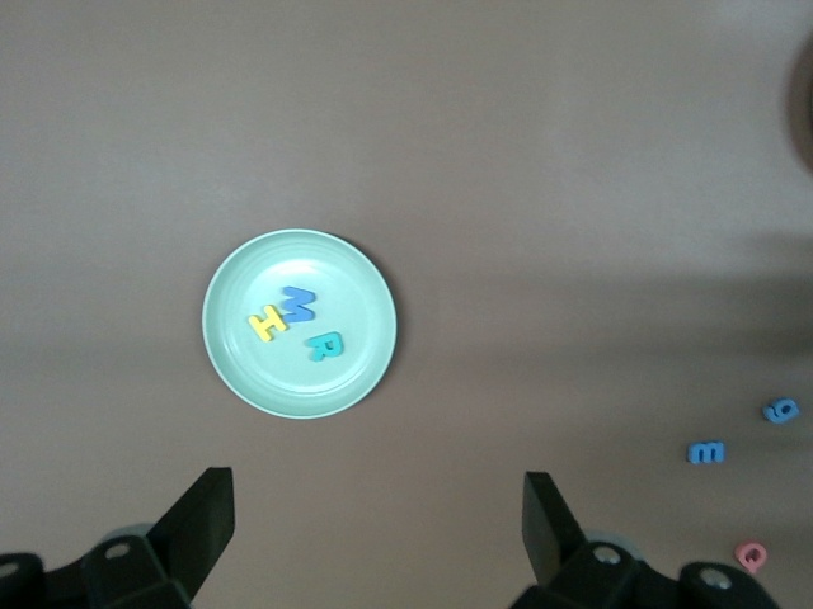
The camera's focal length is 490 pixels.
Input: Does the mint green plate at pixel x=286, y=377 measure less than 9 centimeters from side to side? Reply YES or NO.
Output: NO
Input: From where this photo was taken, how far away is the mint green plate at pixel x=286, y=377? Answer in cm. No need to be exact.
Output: I'd say 53 centimeters.
